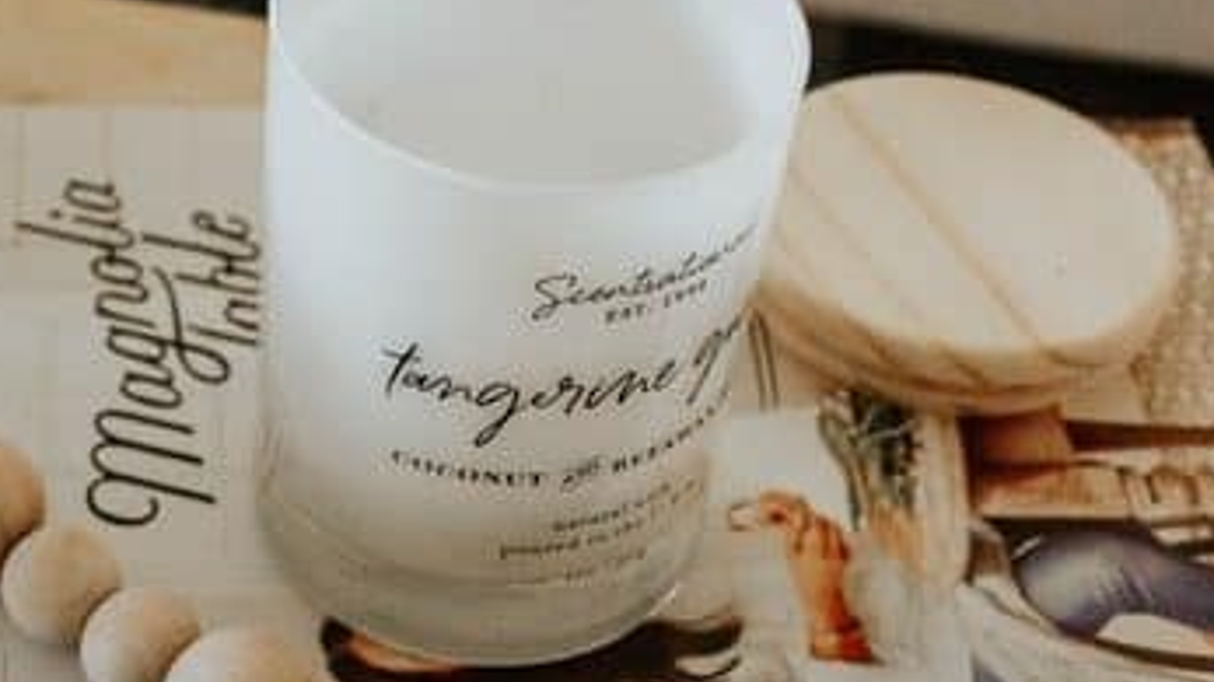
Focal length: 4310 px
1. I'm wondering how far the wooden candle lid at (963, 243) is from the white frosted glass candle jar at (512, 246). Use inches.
5.7 in.
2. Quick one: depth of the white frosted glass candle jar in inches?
24.8 in.
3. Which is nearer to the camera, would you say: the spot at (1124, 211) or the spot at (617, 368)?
The spot at (617, 368).
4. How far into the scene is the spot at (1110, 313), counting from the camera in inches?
29.0 in.
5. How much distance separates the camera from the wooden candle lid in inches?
29.5 in.
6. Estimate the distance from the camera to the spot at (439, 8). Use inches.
27.2 in.
